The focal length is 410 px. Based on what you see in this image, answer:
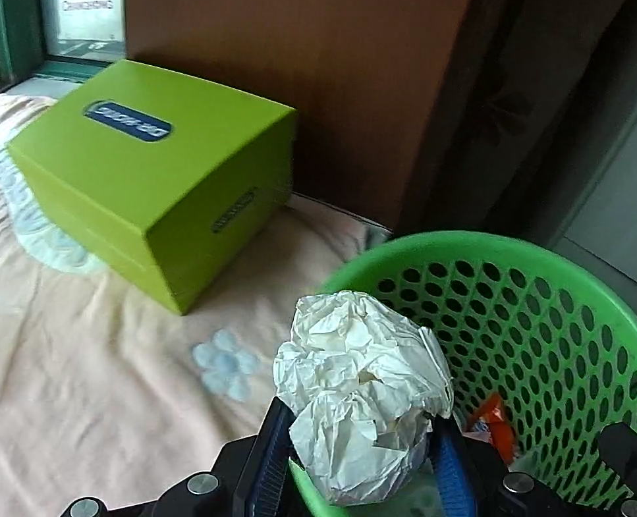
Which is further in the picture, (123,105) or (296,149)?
(296,149)

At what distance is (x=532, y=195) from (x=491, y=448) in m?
0.644

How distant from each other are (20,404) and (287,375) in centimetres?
22.4

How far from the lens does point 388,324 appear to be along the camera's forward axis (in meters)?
0.106

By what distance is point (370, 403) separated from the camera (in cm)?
8.9

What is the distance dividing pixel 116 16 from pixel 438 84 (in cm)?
83.1

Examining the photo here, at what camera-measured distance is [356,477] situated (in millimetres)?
85

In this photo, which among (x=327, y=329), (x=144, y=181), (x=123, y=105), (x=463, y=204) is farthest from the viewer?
(x=463, y=204)

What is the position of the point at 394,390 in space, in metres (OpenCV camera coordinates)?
(0.018, 0.031, 0.089)

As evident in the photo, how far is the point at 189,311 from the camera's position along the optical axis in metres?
0.267

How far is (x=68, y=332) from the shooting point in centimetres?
24.5

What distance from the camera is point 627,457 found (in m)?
0.108

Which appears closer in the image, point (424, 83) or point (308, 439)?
point (308, 439)

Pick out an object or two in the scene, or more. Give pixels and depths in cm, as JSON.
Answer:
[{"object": "green perforated basket", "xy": [588, 280], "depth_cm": 26.6}, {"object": "peach bedspread", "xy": [61, 485], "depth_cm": 17.6}, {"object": "lime-green box", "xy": [160, 175], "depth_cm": 22.2}]

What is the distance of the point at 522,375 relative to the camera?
342 mm

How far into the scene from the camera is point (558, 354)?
30.3 cm

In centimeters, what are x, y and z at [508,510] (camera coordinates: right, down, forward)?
(3.7, 4.9, 6.2)

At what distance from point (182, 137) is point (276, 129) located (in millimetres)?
62
